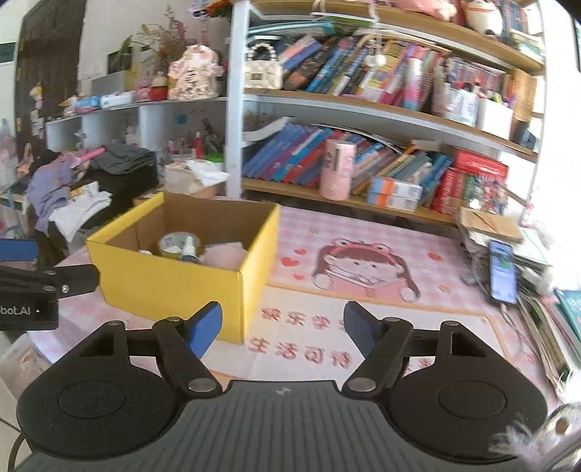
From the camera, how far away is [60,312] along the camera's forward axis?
327mm

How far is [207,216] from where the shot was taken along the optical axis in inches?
19.52

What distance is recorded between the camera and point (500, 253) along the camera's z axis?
0.468 meters

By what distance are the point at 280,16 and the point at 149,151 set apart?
2.157ft

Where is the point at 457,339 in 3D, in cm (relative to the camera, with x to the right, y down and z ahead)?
(6.0, 3.3, 7.4)

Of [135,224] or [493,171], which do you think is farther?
[493,171]

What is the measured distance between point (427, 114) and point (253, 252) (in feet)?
1.999

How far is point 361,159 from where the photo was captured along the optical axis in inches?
29.75

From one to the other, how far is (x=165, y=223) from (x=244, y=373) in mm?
352

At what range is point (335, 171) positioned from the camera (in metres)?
0.709

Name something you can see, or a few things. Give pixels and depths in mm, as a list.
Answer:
- phone [503,272]: 441 mm

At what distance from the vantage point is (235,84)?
2.170ft

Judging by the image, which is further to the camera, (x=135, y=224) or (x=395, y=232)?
(x=395, y=232)

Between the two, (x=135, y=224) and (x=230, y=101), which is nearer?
(x=135, y=224)

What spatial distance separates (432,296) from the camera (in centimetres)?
45.2

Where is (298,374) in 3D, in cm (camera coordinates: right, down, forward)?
(2.0, 16.2, 30.4)

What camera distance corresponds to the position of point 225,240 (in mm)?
510

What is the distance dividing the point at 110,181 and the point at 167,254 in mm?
550
